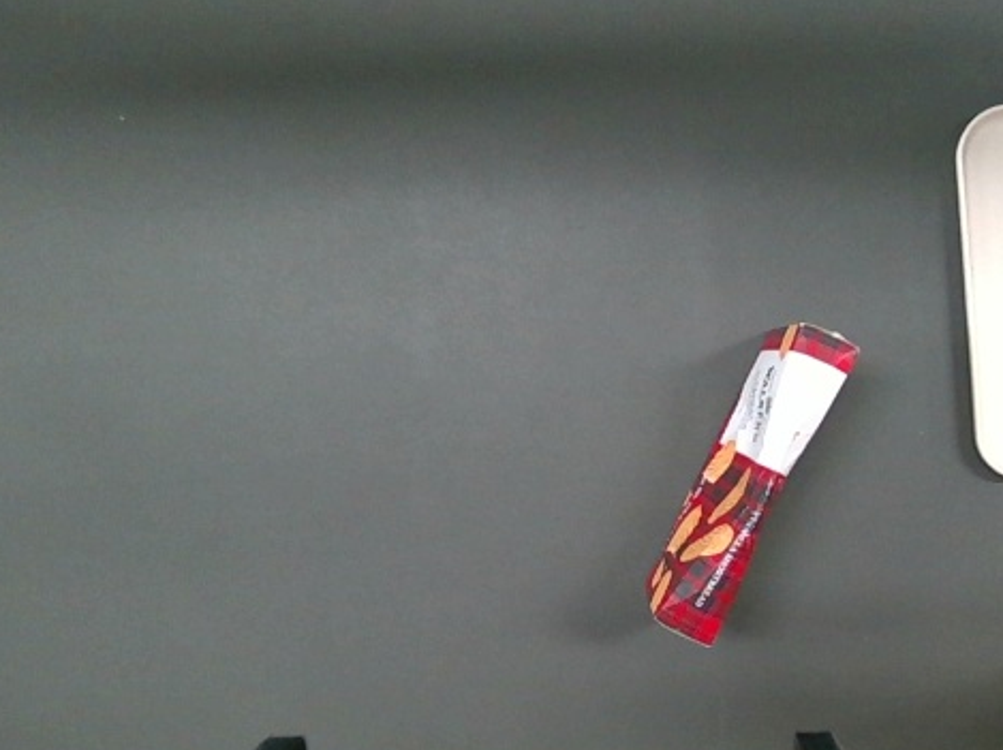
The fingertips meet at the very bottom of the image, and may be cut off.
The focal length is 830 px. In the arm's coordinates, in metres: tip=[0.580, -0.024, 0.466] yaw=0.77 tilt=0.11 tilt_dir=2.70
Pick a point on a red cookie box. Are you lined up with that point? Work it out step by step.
Red cookie box: at (747, 483)
Spot straight below the gripper: (612, 508)
Gap right in the picture ≈ 0.089 m
Gap up in the picture ≈ 0.024 m
Picture right, in the arm's axes = (cos(yaw), sin(yaw)) = (cos(0.77), sin(0.77)) = (0.718, 0.696)
Picture up, in the arm's axes = (-sin(yaw), cos(yaw)) = (-0.696, 0.718)
Move = gap right * picture right + gap up * picture up = 0.089 * (0.718, 0.696) + 0.024 * (-0.696, 0.718) = (0.047, 0.079) m
Target = tip + move = (0.580, -0.024) + (0.047, 0.079) = (0.627, 0.055) m
Distance to move = sqrt(0.047^2 + 0.079^2) = 0.092 m
Lined up (within 0.02 m)? 0.092 >= 0.02, so no
